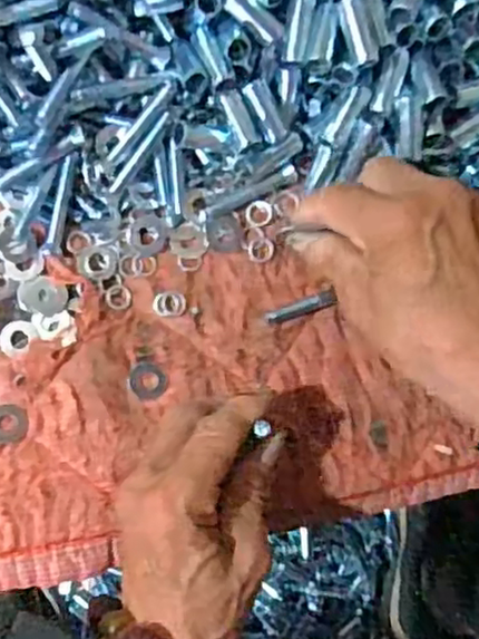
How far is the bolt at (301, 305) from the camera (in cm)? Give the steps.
Edges: (267, 323), (335, 296)
True span ≈ 4.2 cm
Span in pixels = √((335 - 267)² + (323 - 296)²) = 73 px
Focal length ≈ 770 px
Depth = focal length · true span / span in pixels = 770 · 4.2 / 73 = 44.3 cm
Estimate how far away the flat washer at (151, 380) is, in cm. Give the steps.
Edges: (134, 366), (160, 396)
True span ≈ 2.3 cm
Span in pixels = √((160 - 134)² + (396 - 366)²) = 40 px
Depth = focal length · true span / span in pixels = 770 · 2.3 / 40 = 44.3 cm
